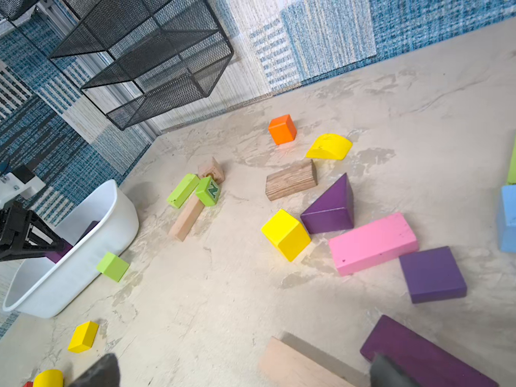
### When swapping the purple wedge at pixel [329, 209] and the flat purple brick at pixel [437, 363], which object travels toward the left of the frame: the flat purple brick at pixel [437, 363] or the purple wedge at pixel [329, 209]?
The flat purple brick

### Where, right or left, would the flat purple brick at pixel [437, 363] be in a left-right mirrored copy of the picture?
Left

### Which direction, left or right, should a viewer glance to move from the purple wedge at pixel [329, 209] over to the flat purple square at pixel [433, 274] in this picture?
Right

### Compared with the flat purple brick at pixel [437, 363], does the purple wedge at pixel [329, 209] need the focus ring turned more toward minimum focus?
No

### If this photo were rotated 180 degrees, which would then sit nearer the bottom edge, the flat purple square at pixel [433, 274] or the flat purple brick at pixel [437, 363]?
The flat purple square

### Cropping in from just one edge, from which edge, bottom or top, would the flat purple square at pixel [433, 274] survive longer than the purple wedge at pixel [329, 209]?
Top

